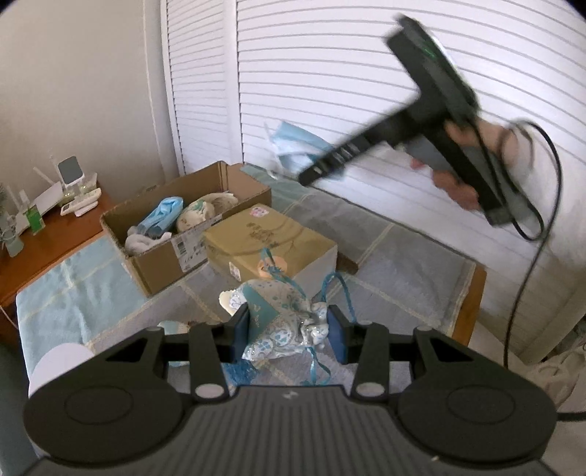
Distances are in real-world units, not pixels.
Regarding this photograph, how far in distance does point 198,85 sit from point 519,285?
917 mm

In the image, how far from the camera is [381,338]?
0.282 feet

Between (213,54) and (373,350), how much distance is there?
76.4 cm

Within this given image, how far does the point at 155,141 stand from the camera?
2.996 ft

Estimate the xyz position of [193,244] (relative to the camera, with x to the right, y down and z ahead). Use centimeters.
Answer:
(-12.0, -0.2, 32.7)

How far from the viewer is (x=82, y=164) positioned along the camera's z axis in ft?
2.352

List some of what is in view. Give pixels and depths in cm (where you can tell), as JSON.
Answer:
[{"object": "closed yellow box", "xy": [271, 238], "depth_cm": 30.5}, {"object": "patterned teal-and-white fabric pouch", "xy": [280, 318], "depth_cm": 13.4}, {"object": "open cardboard box", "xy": [172, 226]}, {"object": "cloth-covered table", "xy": [402, 263], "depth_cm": 35.6}, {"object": "blue face mask", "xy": [296, 147]}]

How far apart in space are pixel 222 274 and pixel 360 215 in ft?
0.805

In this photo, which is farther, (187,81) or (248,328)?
(187,81)

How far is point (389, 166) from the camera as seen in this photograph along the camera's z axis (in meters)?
0.409

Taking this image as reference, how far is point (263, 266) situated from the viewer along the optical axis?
271 millimetres

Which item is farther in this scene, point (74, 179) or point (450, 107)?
point (74, 179)

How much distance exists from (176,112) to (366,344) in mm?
1015

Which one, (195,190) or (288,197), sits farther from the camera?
(288,197)

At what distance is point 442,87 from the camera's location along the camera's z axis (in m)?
0.136

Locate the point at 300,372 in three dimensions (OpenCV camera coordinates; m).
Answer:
(0.011, 0.124, 0.246)

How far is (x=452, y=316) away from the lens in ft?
0.924

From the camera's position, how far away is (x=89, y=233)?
0.513m
